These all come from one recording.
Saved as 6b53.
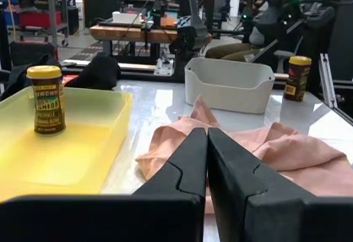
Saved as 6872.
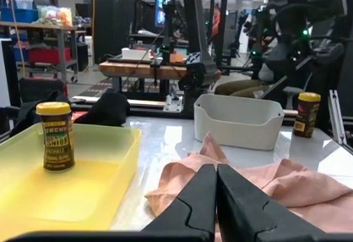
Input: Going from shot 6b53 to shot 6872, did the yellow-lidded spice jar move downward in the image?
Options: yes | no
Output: yes
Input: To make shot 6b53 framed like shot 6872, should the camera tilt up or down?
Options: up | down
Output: up
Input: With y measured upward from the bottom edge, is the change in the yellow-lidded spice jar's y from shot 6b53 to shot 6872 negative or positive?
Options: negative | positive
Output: negative
